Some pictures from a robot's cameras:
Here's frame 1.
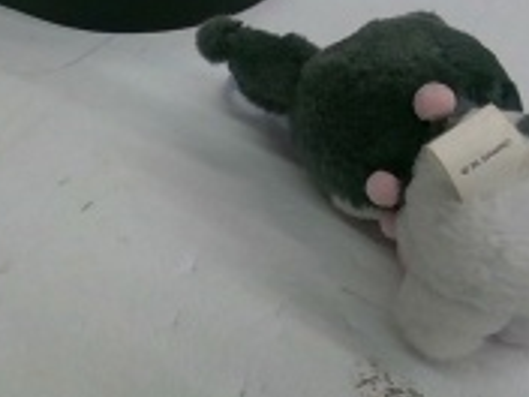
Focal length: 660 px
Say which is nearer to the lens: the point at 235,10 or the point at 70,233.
point at 70,233

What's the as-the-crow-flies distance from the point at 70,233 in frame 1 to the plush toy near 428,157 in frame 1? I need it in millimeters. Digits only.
110

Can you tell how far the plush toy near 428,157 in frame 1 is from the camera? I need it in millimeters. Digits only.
146

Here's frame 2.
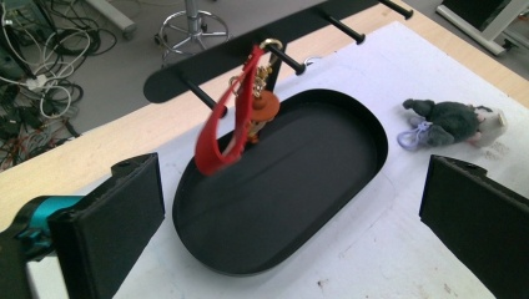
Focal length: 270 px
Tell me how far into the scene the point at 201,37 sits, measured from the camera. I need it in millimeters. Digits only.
1223

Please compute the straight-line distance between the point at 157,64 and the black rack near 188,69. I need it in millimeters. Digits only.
1256

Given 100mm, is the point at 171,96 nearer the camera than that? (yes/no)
No.

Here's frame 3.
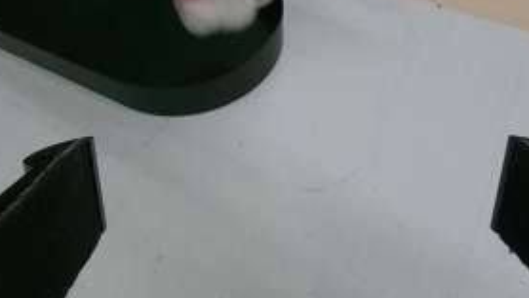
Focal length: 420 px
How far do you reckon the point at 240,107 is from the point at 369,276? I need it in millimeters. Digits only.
138

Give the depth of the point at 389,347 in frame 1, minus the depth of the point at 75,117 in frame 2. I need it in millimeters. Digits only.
-908

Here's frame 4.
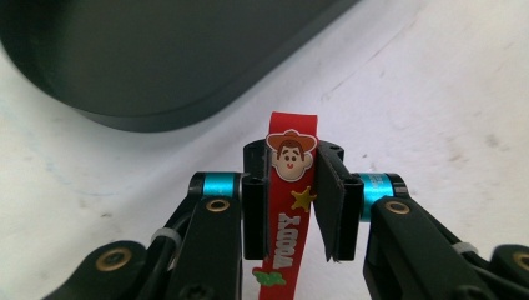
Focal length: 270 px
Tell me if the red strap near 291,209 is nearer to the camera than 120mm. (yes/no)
Yes.

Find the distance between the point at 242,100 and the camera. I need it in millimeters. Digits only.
177

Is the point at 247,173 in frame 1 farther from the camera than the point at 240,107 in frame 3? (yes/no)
No.

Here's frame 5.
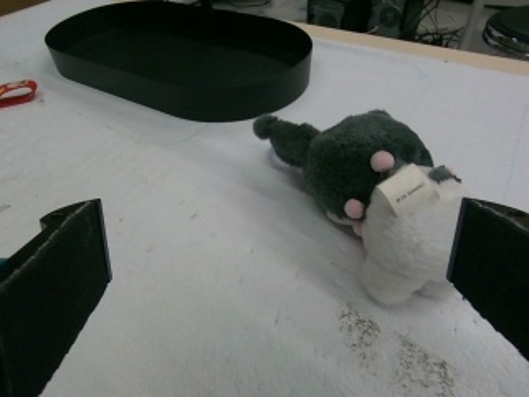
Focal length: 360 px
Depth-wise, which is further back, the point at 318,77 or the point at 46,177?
point at 318,77

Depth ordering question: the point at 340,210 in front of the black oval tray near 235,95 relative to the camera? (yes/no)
Yes.

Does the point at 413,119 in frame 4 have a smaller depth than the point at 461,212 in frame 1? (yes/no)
No.

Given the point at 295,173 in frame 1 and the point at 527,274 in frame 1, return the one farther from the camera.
point at 295,173 in frame 1

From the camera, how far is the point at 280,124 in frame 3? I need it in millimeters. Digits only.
280

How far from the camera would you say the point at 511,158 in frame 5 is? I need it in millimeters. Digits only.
245

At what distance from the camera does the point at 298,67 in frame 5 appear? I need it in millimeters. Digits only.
286

